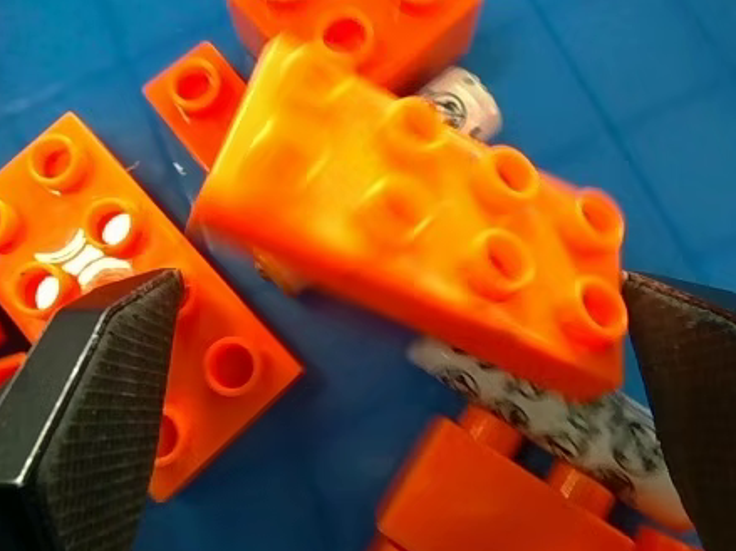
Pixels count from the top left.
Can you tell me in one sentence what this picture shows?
Several orange toy building bricks and some pale, dark-patterned objects are seen close up over a blue surface, with black gripper jaws at the edges.

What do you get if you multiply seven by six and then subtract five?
Thirty-seven

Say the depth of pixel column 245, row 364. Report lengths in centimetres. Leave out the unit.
10.3

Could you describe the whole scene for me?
Bright orange, studded building bricks lie at different angles on a blue surface, and one in the middle looks slightly blurred. Pale objects with dark markings are partly hidden among them. A dark gripper jaw reaches in from each side of the view.

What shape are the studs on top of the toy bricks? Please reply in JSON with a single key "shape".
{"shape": "round"}

